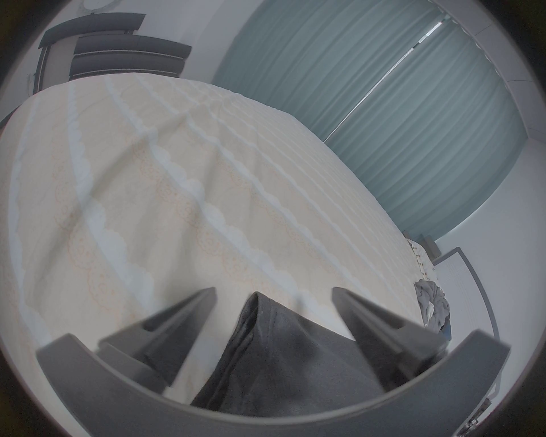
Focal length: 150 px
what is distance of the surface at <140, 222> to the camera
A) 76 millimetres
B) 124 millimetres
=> A
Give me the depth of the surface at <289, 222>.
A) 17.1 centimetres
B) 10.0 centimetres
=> A
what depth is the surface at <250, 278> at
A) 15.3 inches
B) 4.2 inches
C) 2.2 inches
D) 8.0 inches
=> B
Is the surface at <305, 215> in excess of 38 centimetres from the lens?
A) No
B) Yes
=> A
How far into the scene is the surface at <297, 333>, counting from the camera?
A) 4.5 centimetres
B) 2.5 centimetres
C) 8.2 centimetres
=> C
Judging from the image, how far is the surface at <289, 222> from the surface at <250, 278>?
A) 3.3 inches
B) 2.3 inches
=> A
